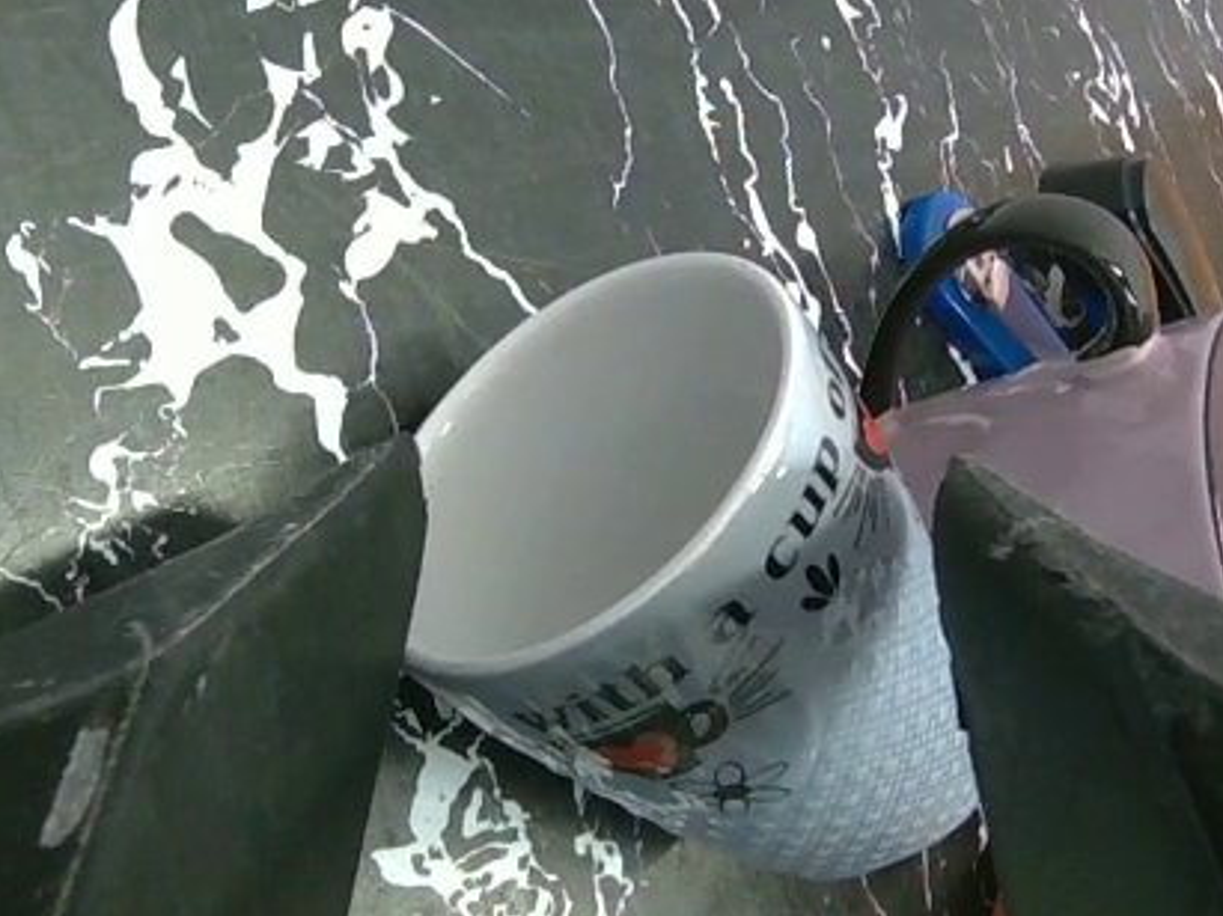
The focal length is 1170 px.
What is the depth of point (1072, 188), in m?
0.270
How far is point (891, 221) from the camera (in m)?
0.297
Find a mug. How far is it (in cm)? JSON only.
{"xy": [679, 602], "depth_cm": 12.6}
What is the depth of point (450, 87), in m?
0.205
